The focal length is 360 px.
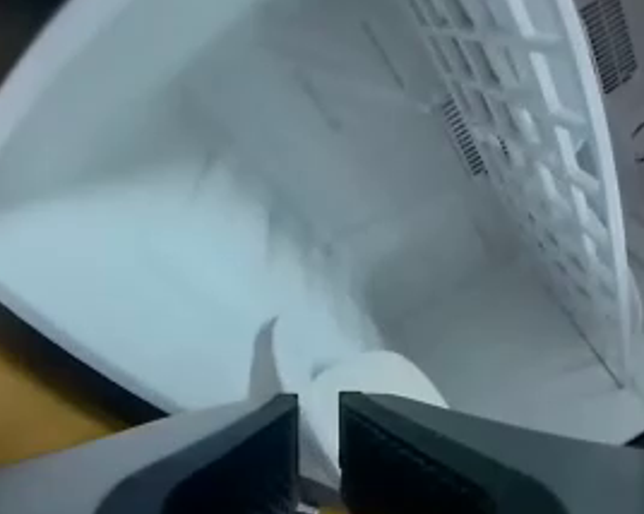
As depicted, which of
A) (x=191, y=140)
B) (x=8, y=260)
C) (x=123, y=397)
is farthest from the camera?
(x=191, y=140)

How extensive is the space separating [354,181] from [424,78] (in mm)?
97

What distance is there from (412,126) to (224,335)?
207 millimetres

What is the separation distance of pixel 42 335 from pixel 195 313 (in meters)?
0.063

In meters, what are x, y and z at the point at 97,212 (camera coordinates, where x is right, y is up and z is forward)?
(-0.081, 0.015, 0.119)

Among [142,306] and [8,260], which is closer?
[8,260]

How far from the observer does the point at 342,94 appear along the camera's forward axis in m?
0.244

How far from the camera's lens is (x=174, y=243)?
0.153m

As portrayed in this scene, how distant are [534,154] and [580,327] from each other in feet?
0.634

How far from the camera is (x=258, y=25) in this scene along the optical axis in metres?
0.203

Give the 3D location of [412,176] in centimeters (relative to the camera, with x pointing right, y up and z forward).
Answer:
(7.5, 6.6, 29.1)

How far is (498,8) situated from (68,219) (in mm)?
173

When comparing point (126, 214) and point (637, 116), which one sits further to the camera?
point (637, 116)

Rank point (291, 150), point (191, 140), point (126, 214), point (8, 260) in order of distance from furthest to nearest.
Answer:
point (291, 150) > point (191, 140) > point (126, 214) > point (8, 260)

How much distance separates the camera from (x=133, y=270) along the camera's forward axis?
0.124 m

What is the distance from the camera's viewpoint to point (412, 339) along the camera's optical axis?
0.373m

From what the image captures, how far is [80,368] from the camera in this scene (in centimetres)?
9.9

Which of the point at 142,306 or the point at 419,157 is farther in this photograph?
the point at 419,157

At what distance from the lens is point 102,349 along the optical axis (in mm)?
99

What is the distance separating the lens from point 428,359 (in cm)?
35.2

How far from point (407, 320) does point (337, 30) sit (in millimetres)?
291

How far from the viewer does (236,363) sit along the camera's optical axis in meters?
0.150

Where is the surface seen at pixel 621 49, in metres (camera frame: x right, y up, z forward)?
(0.261, 0.174, 0.231)
